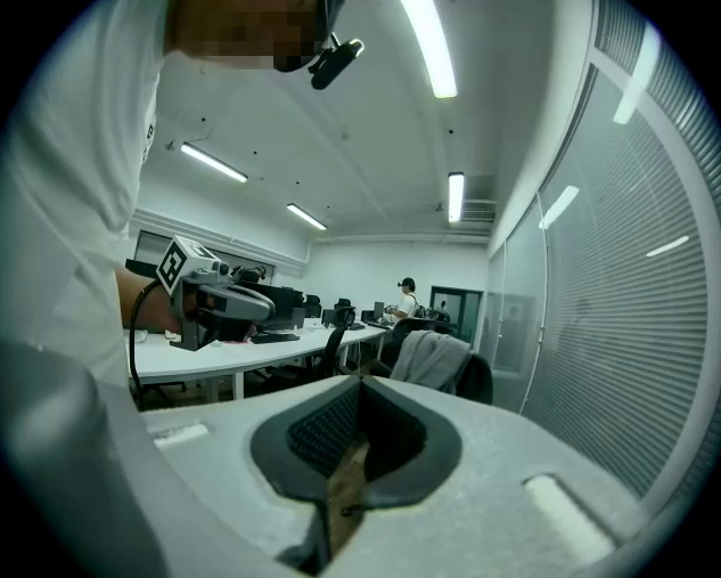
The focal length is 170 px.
(1) Which would the camera see as farther away: the surface at (391, 129) or the surface at (467, 249)?
Solution: The surface at (467, 249)
(2) Give the depth of the surface at (441, 276) relative to the camera.
Solution: 4.12 m
(3) I need to know if the surface at (301, 157) is closer than 6.3 m to the camera. (Y/N)
Solution: Y
(4) Let me know whether the surface at (265, 193) is farther from the camera than 8 m. (Y/N)
Solution: N
